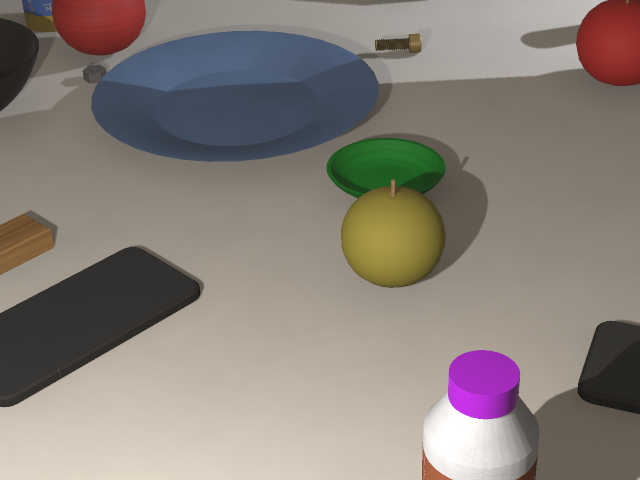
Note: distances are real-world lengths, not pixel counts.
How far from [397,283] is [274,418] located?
4.87 inches

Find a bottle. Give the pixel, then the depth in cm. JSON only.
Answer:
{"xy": [480, 424], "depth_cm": 52.4}

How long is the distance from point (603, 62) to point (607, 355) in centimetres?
32.7

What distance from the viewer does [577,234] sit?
0.80 m

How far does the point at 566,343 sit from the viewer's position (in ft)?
2.32

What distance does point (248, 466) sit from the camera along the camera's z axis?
630 mm

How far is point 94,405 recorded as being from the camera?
26.48 inches

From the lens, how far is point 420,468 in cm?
62.6

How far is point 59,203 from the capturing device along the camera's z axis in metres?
0.85

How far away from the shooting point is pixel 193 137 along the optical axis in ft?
2.99

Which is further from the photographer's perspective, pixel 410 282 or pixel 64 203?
pixel 64 203

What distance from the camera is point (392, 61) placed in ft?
3.34

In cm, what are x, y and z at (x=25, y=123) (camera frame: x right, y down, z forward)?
(-22.2, -8.8, 94.4)

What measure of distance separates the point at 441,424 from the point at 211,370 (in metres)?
0.20

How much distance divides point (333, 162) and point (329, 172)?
0.01 m

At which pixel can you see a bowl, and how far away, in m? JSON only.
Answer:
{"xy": [385, 165], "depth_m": 0.869}

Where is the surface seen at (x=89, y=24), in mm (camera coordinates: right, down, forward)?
(-184, -172, 997)

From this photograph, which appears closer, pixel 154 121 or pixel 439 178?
pixel 439 178

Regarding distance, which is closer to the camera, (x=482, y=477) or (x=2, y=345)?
(x=482, y=477)
